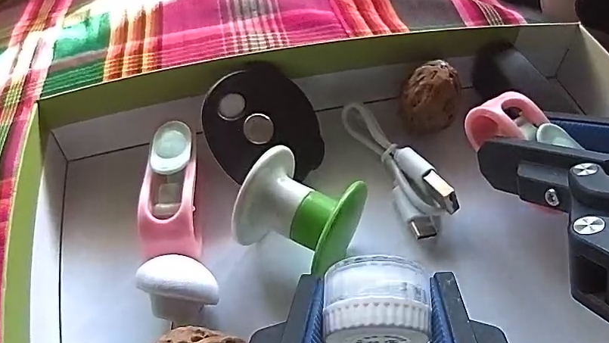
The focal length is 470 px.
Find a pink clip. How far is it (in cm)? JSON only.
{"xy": [489, 120], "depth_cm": 15.4}
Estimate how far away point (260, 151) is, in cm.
15.1
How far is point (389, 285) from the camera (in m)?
0.104
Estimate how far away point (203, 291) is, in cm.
11.8
